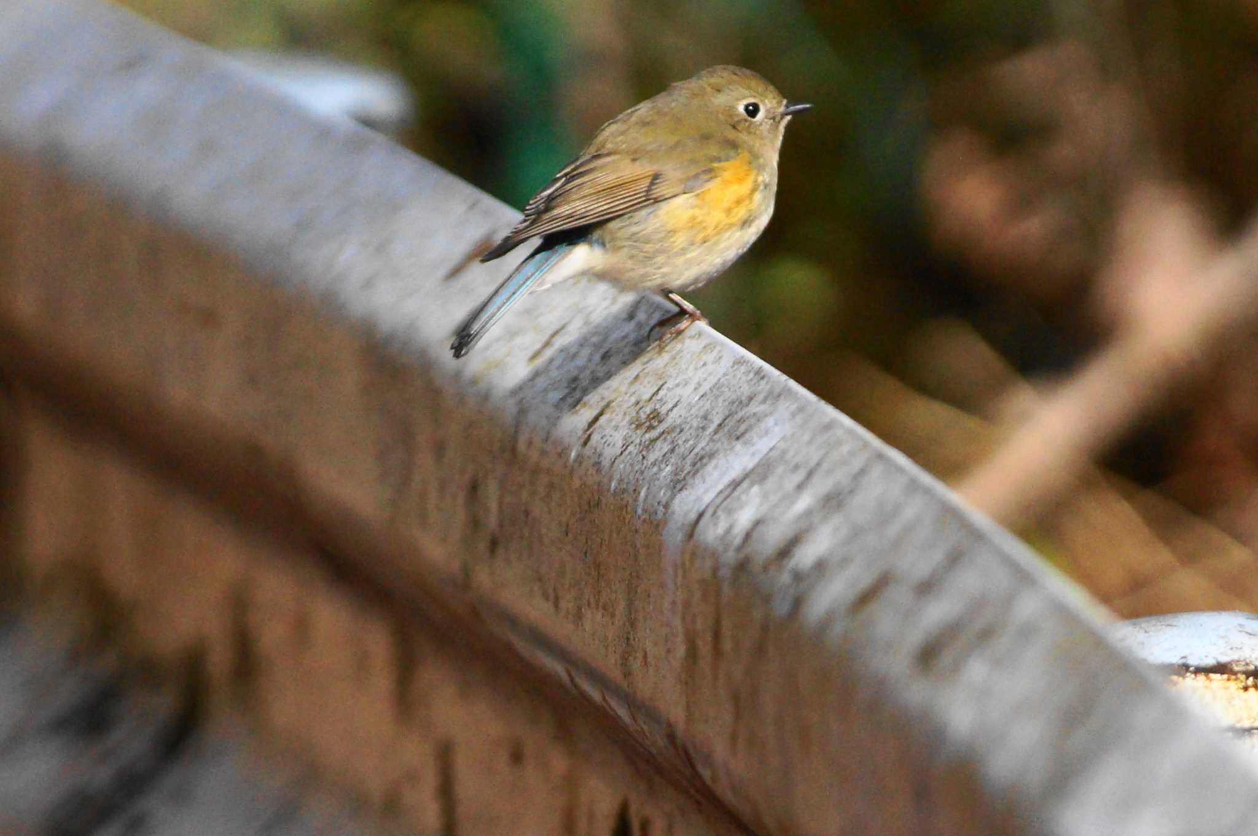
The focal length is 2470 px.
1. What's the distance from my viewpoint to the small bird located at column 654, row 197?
Approx. 72.8 centimeters
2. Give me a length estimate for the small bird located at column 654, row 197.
Approx. 12.7 centimeters
